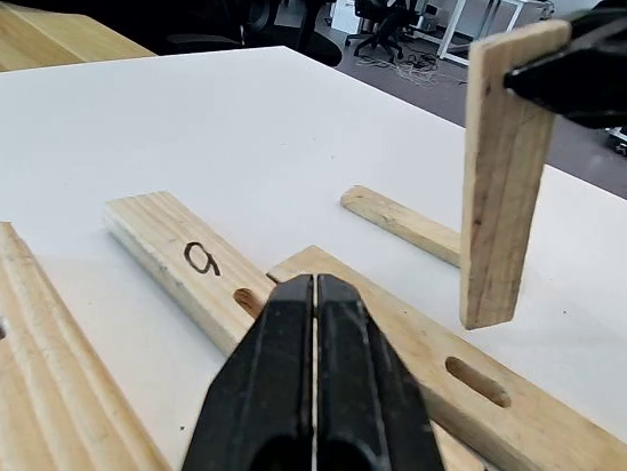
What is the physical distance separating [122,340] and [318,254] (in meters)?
0.108

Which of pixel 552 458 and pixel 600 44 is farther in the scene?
pixel 552 458

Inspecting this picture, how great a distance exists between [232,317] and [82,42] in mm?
527

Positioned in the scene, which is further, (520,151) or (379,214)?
(379,214)

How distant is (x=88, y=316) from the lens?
163mm

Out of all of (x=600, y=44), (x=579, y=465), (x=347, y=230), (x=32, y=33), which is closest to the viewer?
(x=600, y=44)

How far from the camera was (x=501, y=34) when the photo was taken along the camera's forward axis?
109 mm

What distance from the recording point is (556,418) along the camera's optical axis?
0.140 metres

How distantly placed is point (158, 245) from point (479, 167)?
15.5 cm

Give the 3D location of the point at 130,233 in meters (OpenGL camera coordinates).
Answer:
(-0.100, 0.001, -0.187)

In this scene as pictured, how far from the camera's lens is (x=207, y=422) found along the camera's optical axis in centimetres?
5.4

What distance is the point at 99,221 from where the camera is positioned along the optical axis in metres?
0.213

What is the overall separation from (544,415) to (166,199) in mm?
217

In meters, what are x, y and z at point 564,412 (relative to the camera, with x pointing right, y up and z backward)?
(0.105, -0.074, -0.143)

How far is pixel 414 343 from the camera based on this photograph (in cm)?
15.3

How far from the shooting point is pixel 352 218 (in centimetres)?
26.1

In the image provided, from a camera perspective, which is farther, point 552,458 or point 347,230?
point 347,230

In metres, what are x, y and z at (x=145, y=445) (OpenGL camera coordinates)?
(-0.053, -0.067, -0.106)

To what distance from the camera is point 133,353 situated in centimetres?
15.4

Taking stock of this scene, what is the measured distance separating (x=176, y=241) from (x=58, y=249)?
0.068 metres

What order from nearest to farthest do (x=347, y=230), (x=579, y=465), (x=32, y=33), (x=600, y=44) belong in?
(x=600, y=44) → (x=579, y=465) → (x=347, y=230) → (x=32, y=33)

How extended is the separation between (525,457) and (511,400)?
0.022 meters

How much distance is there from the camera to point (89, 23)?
0.555 metres
